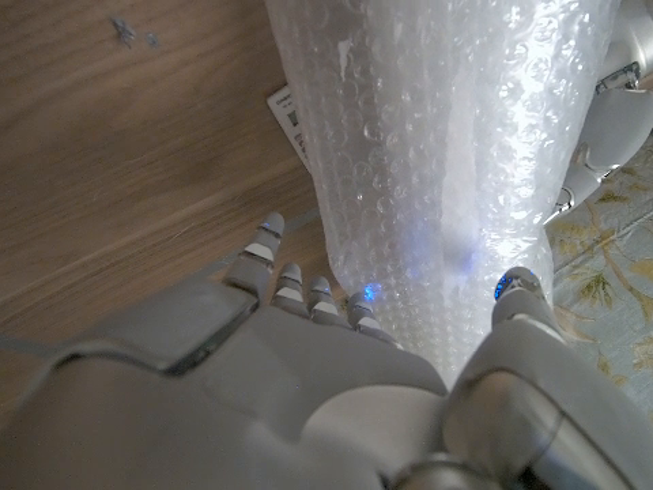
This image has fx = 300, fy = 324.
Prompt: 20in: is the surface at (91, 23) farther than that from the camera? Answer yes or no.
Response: No

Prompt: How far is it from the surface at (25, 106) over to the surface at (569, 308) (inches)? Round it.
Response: Around 25in

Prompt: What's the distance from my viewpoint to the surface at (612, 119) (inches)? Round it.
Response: Around 7in

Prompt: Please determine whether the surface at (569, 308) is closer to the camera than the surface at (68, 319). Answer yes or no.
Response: No

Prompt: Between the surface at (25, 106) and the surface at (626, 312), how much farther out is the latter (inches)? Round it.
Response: Around 7in

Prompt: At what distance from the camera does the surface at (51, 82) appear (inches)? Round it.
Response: Around 8in

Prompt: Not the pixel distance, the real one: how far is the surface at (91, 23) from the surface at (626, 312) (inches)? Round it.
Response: Around 26in

